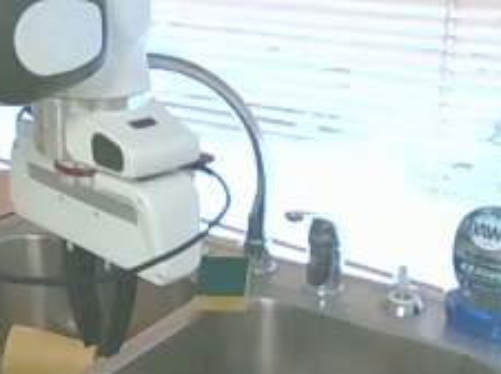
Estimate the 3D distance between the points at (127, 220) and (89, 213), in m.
0.046
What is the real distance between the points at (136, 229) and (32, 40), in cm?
15.6
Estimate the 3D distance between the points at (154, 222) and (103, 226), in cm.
6.9
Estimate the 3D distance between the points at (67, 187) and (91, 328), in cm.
12.6
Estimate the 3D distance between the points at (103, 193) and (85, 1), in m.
0.152
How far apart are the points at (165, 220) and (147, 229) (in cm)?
1.4
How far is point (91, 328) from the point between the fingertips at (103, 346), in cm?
1.8
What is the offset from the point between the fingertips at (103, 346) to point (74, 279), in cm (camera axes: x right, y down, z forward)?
-2.1, -5.6, -1.8
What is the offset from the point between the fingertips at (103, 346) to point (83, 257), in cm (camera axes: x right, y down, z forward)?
-1.1, -7.4, -3.7
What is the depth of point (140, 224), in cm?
60.9
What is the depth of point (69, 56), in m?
0.534
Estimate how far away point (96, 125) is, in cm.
59.5
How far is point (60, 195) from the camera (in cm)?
67.5
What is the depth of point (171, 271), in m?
0.611
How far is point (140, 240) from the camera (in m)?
0.614
